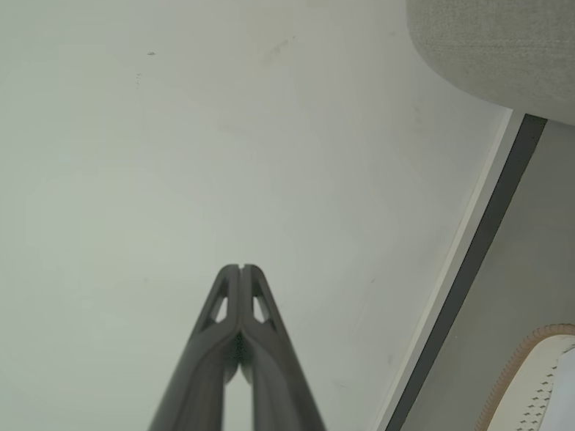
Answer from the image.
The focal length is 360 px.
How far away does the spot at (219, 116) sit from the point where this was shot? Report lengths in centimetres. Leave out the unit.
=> 52.4
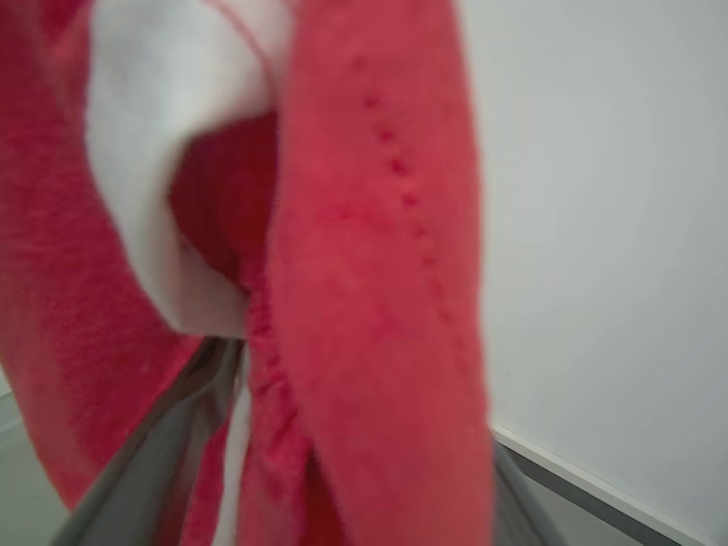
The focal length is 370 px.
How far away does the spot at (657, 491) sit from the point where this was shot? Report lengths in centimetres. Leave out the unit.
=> 53.0
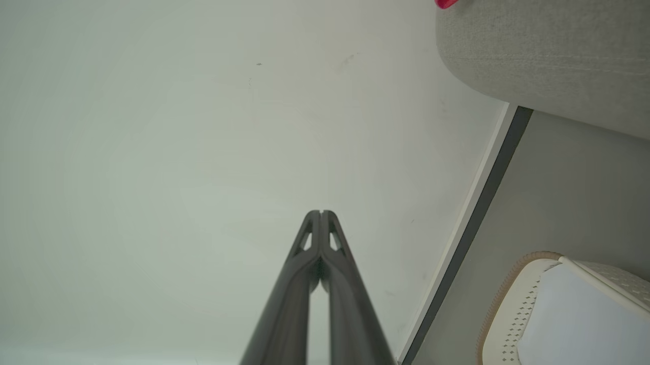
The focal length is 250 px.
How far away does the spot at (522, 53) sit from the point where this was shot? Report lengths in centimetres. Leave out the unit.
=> 20.6
